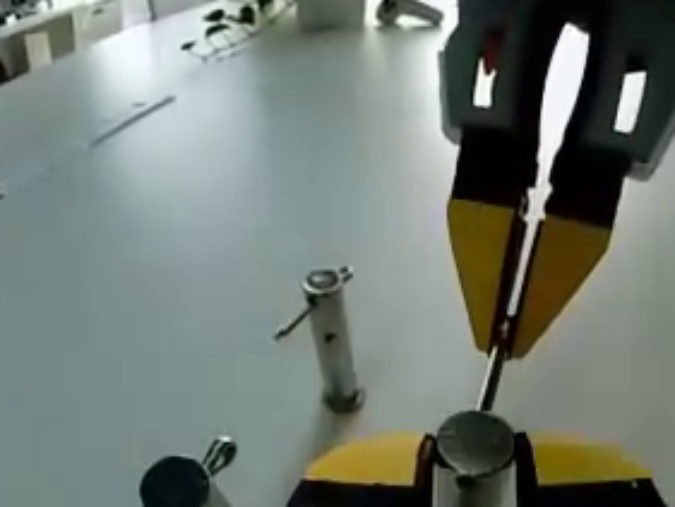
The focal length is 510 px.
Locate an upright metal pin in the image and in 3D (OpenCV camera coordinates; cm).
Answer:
[476, 484], at (3.2, 5.8, 11.5)

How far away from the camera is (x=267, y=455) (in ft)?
0.622

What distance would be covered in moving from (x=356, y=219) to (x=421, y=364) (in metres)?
0.126

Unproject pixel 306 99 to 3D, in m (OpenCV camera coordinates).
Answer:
(-0.037, -0.161, 0.525)

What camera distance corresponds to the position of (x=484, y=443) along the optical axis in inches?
4.66

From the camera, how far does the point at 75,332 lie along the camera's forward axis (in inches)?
10.09

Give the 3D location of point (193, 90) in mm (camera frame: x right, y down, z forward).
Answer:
(-187, -195, 597)

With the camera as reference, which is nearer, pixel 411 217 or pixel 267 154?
pixel 411 217

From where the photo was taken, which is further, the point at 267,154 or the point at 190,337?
the point at 267,154

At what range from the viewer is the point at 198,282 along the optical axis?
0.932 feet

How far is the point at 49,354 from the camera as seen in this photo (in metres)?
0.244

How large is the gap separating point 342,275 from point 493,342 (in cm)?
5.7

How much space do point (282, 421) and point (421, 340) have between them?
2.97 inches

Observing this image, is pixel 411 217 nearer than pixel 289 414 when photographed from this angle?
No

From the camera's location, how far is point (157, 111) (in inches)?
21.36

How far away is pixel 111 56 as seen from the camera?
2.835 feet

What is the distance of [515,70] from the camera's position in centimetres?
13.9

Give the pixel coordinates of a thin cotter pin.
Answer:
[496, 376]

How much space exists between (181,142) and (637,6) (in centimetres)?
41.2
